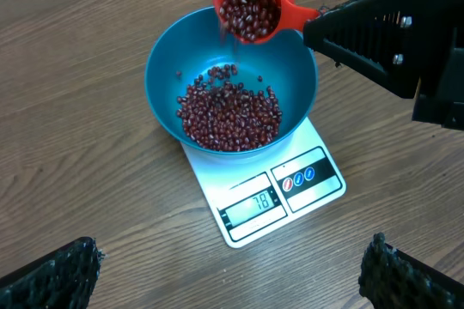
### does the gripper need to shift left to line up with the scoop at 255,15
No

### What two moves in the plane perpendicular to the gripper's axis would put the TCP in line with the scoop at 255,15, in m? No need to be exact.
0.02 m right, 0.07 m up

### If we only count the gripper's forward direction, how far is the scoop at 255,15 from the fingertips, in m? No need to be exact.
0.16 m

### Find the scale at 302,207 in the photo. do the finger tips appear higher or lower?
Lower

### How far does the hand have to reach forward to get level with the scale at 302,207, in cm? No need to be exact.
19 cm

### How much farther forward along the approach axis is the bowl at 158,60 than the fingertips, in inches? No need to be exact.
9 in

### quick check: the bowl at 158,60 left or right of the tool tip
Left

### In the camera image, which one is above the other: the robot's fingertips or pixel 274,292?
The robot's fingertips

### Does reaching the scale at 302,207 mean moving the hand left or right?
Right

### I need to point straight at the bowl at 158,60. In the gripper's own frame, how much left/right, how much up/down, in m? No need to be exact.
0.08 m left, 0.03 m up

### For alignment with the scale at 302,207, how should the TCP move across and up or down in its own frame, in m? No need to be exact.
0.08 m right, 0.12 m down

